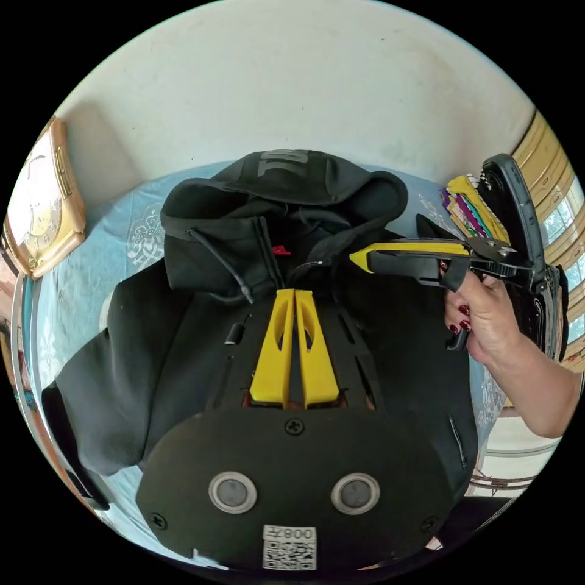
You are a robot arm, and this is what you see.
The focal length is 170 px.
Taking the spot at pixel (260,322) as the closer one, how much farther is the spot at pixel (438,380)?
Around 0.108 m, I think.
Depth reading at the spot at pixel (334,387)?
Close to 0.065 m.
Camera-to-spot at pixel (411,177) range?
It's roughly 0.469 m from the lens.
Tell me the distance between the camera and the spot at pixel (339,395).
The depth is 0.064 m.
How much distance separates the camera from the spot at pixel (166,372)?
0.154 m, roughly.
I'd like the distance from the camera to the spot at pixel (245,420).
Close to 0.048 m.
